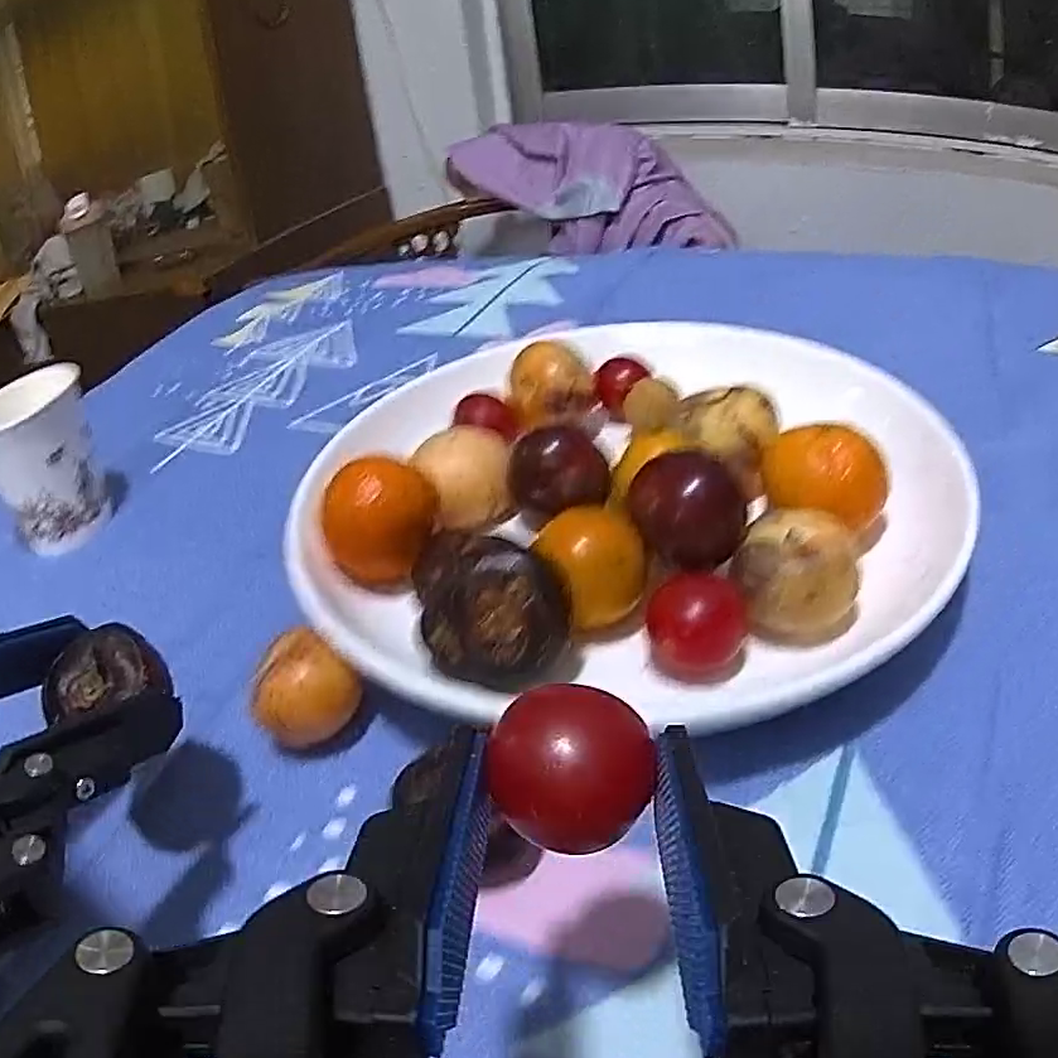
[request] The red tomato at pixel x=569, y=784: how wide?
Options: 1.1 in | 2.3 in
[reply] 1.1 in
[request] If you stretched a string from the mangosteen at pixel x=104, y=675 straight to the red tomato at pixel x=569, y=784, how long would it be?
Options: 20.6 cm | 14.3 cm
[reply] 14.3 cm
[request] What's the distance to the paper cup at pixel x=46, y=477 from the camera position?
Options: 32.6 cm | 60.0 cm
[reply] 32.6 cm
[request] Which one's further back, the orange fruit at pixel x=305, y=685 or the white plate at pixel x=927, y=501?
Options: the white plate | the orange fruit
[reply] the white plate
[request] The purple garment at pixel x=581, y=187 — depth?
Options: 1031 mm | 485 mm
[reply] 1031 mm
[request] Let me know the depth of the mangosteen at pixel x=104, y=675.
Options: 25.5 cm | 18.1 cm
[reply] 18.1 cm
